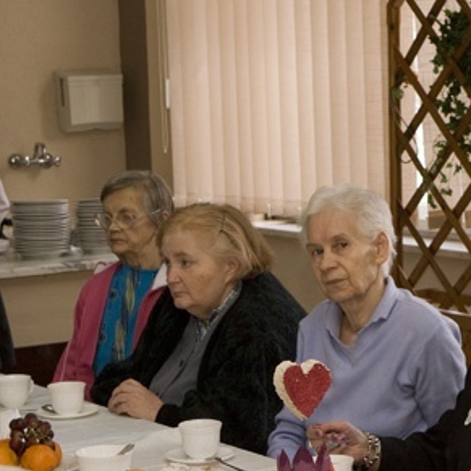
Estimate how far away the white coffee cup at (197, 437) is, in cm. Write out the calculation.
Edge pixels: (177, 427), (221, 427)
Actual size: about 8.7 cm
Size in the image = 221 - 177 = 44 px
Focal length: about 1420 px
Depth = focal length * actual size / size in the image = 1420 * 8.7 / 44 = 280.8 cm
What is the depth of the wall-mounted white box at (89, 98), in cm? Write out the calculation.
Edge pixels: (56, 102), (123, 102)
Actual size: about 30.7 cm
Size in the image = 123 - 56 = 67 px
Depth = focal length * actual size / size in the image = 1420 * 30.7 / 67 = 650.7 cm
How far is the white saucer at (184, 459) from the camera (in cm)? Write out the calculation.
Edge pixels: (164, 457), (235, 455)
Actual size: about 14.2 cm
Size in the image = sqrt((235 - 164)^2 + (457 - 455)^2) = 71 px
Depth = focal length * actual size / size in the image = 1420 * 14.2 / 71 = 284.0 cm
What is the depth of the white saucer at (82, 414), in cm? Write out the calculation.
Edge pixels: (37, 413), (100, 409)
Actual size: about 14.6 cm
Size in the image = sqrt((100 - 37)^2 + (413 - 409)^2) = 63 px
Depth = focal length * actual size / size in the image = 1420 * 14.6 / 63 = 329.1 cm
